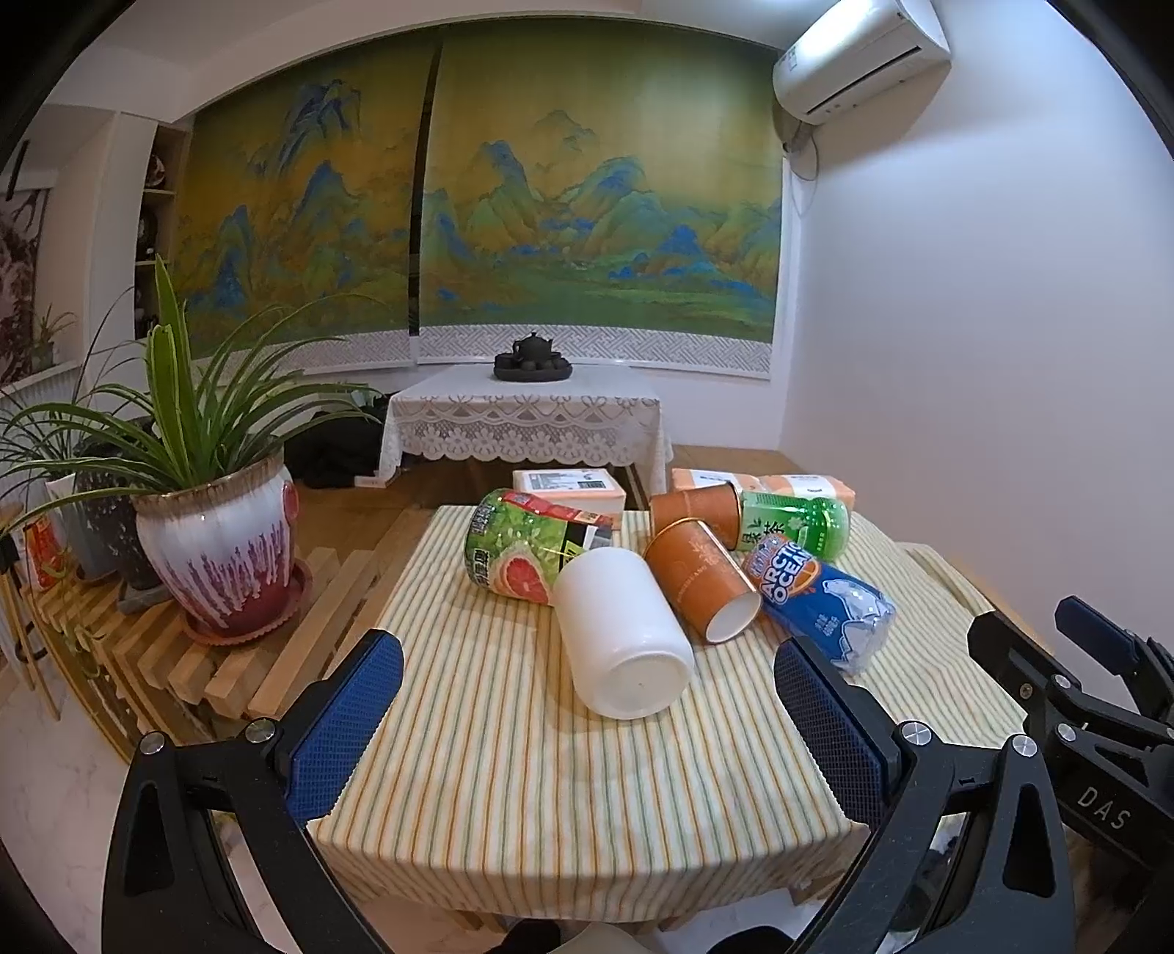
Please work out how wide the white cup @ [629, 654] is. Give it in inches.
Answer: 2.7 in.
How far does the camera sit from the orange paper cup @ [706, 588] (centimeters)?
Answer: 31.7 cm.
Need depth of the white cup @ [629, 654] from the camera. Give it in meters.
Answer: 0.229 m.
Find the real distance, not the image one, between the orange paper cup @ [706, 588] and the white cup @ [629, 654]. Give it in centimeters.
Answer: 11.0 cm.
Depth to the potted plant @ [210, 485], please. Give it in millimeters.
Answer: 238 mm.
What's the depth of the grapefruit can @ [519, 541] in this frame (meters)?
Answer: 0.328 m.
